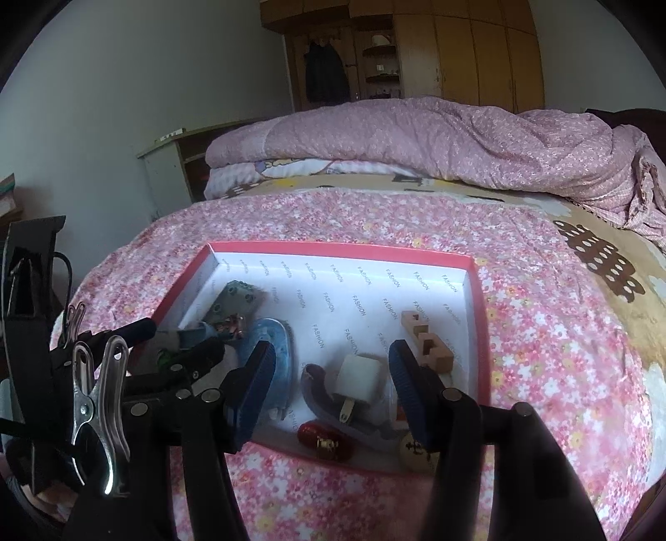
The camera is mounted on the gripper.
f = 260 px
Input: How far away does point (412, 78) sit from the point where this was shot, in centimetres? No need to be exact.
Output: ~194 cm
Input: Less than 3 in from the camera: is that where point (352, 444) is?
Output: no
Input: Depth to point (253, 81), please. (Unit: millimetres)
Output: ~1993 mm
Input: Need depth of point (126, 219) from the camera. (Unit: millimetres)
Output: ~1134 mm
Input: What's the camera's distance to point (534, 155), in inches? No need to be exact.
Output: ~15 in
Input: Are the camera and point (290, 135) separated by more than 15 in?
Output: yes
